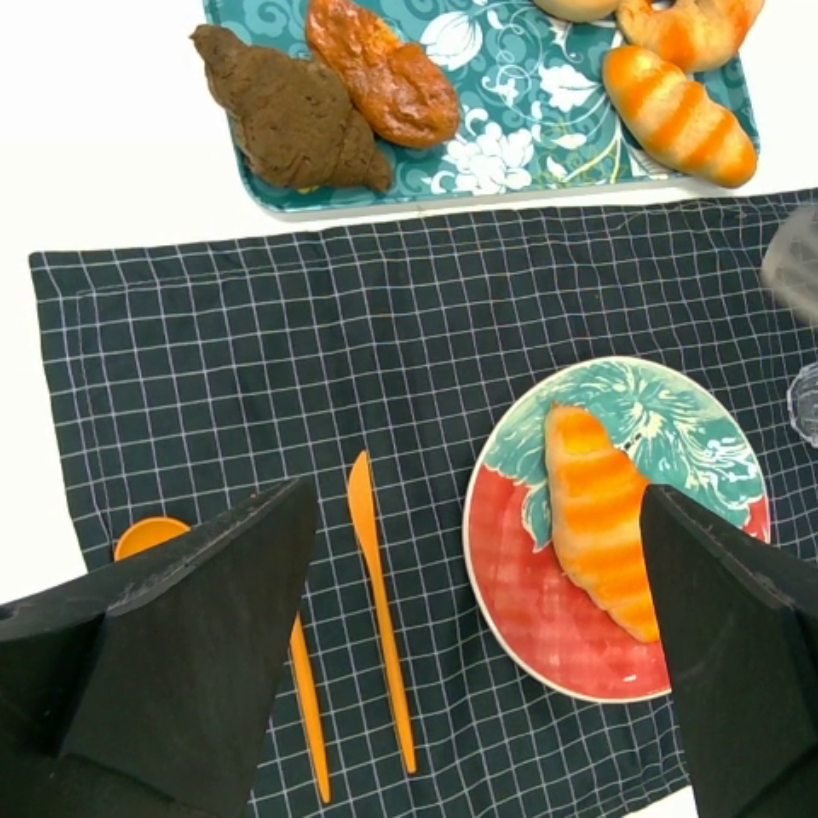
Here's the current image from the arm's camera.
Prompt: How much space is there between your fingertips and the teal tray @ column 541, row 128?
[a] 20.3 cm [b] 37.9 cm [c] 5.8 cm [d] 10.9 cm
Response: b

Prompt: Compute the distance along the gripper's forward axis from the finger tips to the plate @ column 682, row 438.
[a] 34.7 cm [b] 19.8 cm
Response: b

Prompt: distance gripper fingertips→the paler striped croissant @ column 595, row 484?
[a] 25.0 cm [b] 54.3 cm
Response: a

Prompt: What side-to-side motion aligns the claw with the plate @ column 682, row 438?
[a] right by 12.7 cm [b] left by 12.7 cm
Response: a

